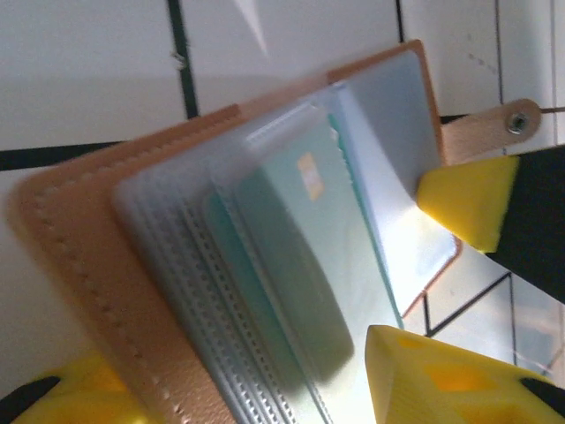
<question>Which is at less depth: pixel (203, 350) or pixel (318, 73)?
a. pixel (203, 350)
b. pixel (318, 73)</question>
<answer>a</answer>
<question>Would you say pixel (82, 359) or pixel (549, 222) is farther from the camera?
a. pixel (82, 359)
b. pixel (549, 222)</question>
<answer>b</answer>
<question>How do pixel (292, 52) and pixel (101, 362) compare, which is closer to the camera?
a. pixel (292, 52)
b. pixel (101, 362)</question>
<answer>b</answer>
